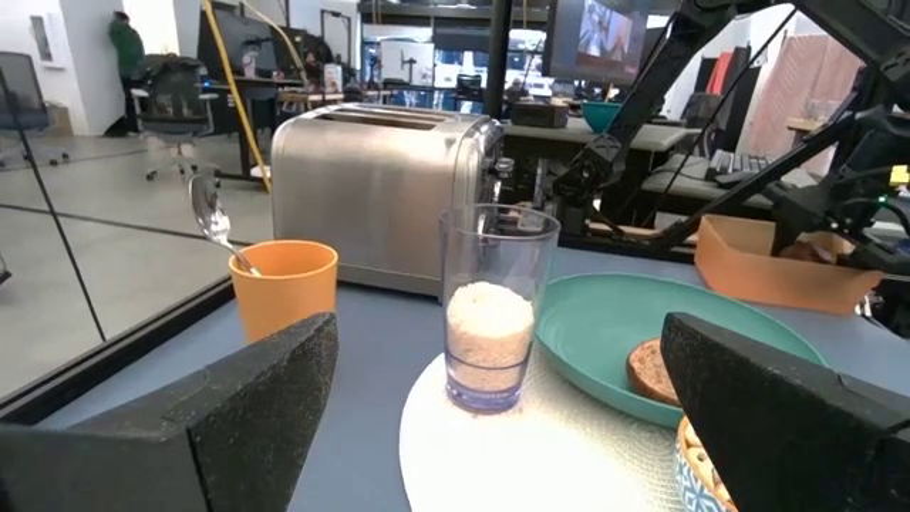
**Question:** Sorting detections by x descending, would the orange cup come after or before an object sitting exactly at the image centre?
**Answer:** after

**Question:** Viewing the camera frame correctly, on which side of the gripper is the orange cup, right or left?
**Answer:** left

